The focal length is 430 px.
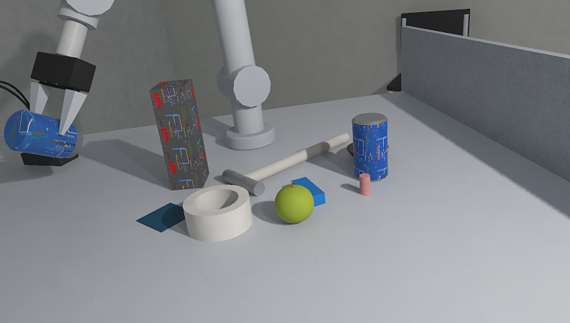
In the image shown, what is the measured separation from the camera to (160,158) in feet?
3.523

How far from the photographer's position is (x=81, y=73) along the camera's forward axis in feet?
2.783

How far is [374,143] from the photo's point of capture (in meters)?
0.795

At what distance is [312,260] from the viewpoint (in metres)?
0.616

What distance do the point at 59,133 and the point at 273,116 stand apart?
24.89 inches

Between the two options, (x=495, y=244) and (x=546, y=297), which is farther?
(x=495, y=244)

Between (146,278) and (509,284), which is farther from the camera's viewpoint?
(146,278)

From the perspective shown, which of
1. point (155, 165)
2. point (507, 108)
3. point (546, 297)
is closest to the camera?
point (546, 297)

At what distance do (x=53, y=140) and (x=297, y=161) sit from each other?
1.624 ft

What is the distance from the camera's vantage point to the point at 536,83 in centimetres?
79.5

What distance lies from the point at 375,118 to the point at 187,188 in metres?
0.404

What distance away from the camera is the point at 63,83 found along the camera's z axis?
0.836 m

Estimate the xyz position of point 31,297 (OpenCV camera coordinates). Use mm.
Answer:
(-356, 192, 602)

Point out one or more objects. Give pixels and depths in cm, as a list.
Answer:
- can (370, 145): 79.7 cm
- cylinder (365, 184): 77.2 cm
- box (180, 133): 84.0 cm
- hammer (280, 165): 90.3 cm

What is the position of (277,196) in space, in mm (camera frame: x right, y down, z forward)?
(-13, 57, 705)

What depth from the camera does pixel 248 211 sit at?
71.2cm

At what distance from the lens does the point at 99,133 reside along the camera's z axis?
4.397 feet

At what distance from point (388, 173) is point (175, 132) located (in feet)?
1.408
